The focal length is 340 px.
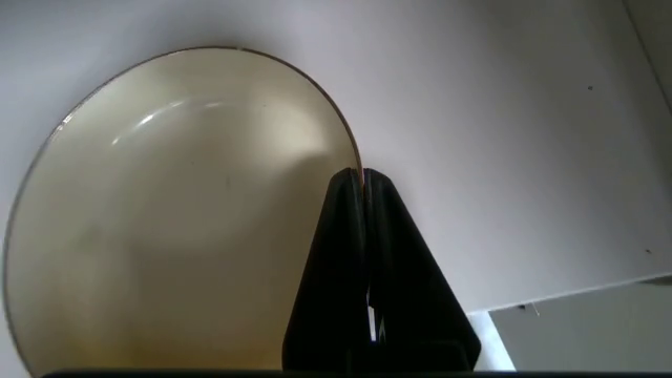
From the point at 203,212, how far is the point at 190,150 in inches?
1.29

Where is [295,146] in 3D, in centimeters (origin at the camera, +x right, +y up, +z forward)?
(-1.9, 2.0, 16.9)

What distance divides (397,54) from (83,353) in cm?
19.4

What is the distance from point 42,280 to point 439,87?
198mm

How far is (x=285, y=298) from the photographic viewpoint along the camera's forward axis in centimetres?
16.1

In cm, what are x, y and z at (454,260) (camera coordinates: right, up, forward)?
(4.8, -2.9, 13.8)

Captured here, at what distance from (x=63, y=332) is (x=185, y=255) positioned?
0.058 metres

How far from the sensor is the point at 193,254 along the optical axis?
0.563 feet

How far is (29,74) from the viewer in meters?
0.181

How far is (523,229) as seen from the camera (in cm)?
13.8

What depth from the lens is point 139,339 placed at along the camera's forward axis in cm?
16.0

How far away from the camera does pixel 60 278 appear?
0.523 feet

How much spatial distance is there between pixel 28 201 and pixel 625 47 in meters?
0.291

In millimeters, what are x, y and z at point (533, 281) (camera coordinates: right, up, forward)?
(78, -37, 134)

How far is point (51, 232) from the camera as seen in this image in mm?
161

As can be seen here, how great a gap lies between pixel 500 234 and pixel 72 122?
0.197 meters

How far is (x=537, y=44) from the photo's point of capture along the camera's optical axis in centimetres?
15.1

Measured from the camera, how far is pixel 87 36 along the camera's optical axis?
18.3 cm
